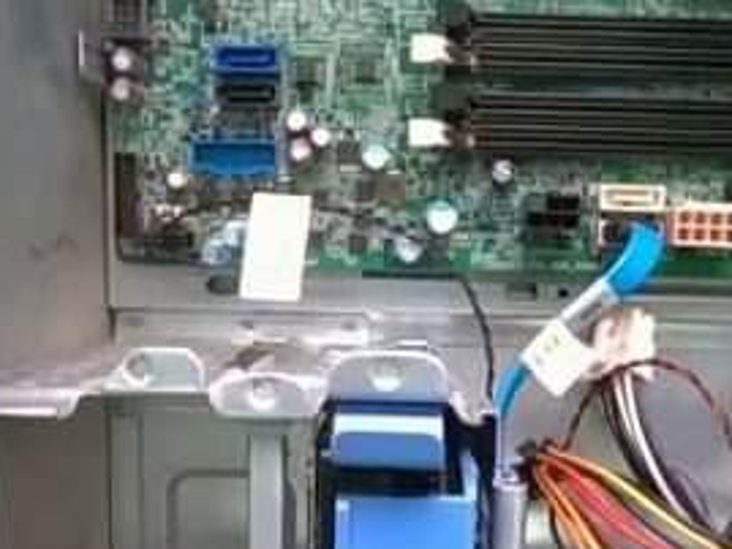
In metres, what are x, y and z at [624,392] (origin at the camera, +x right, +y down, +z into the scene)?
(0.070, 0.032, 0.289)

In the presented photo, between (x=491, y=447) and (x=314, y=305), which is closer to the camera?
(x=491, y=447)

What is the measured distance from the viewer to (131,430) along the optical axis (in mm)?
315

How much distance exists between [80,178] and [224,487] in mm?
98

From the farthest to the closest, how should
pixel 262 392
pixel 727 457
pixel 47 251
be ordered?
pixel 727 457 > pixel 47 251 > pixel 262 392

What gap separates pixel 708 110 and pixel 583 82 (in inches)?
1.33

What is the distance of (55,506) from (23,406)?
0.111m

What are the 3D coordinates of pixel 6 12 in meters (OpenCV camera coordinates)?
(-0.075, -0.054, 0.238)

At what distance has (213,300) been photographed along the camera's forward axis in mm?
307

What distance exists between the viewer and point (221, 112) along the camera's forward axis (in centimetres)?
29.7

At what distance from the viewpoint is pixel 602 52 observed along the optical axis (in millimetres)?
291

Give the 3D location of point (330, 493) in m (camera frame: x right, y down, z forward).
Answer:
(-0.005, 0.033, 0.159)

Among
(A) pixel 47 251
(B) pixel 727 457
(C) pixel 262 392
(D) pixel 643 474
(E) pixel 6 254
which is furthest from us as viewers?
(B) pixel 727 457

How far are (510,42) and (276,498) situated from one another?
0.553 feet

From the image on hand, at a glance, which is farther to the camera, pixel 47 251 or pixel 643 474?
pixel 643 474

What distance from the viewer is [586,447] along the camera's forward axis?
0.305 meters

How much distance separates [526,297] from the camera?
1.001ft

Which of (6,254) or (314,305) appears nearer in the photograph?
(6,254)

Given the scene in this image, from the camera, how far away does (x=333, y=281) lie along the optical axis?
30.5cm

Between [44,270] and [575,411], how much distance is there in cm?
14.9

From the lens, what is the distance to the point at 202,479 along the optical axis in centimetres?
31.5

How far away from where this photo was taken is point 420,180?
0.296 metres

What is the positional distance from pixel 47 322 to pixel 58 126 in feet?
0.155
